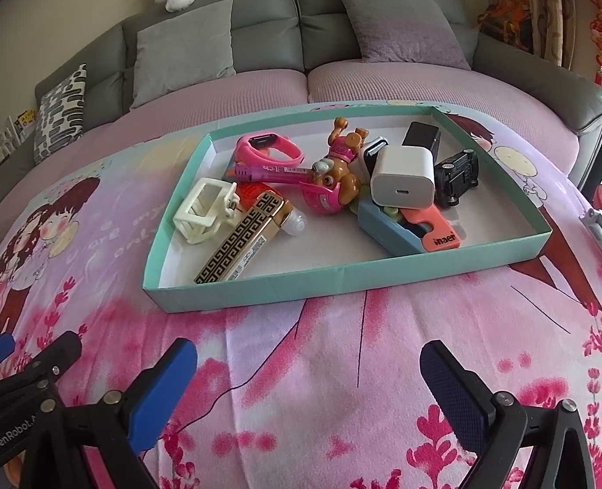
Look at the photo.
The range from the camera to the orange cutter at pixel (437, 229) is sixteen centimetres.
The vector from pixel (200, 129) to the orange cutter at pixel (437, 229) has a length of thirty-nine centimetres.
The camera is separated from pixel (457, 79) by fifty-three centimetres.
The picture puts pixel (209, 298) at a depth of sixteen centimetres.
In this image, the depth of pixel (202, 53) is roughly sixty-nine centimetres.
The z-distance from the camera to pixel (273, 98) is fifty-one centimetres.
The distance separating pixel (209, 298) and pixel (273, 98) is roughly forty-nine centimetres.
